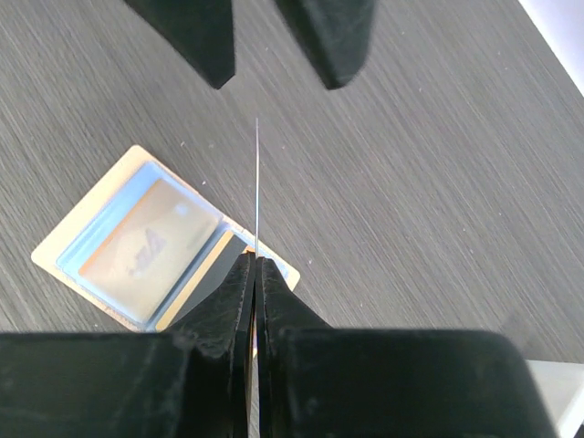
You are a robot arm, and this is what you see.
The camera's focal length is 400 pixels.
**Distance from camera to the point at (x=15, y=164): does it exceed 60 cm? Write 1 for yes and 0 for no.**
0

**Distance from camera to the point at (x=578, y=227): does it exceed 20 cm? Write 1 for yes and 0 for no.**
1

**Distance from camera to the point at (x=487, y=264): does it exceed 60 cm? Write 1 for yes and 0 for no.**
0

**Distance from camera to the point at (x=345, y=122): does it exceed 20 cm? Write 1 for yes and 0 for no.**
1

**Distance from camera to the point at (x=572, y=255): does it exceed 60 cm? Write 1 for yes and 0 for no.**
0

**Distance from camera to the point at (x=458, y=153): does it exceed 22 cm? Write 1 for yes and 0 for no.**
1

